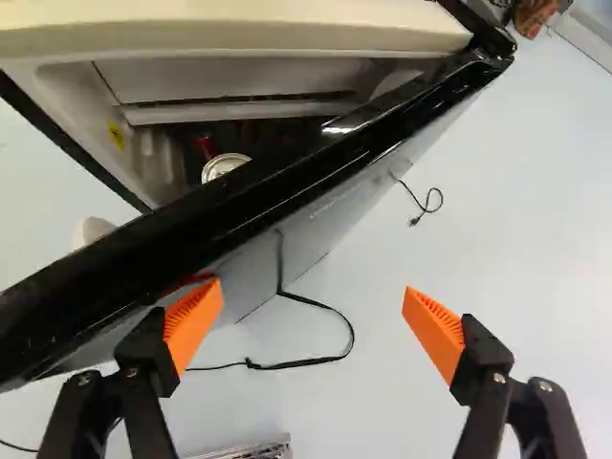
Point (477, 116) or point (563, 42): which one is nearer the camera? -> Depth-wise, of point (477, 116) and point (563, 42), the nearer is point (477, 116).
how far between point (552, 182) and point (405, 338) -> As the crow flies, point (552, 182) to point (405, 338) is 142 cm.
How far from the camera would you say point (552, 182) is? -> Measured from the camera, point (552, 182) is 138 cm away.
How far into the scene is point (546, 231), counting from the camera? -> Relative to the camera, point (546, 231) sits at a depth of 125 cm.
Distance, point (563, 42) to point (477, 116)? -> Point (563, 42) and point (477, 116) sit about 203 cm from each other.
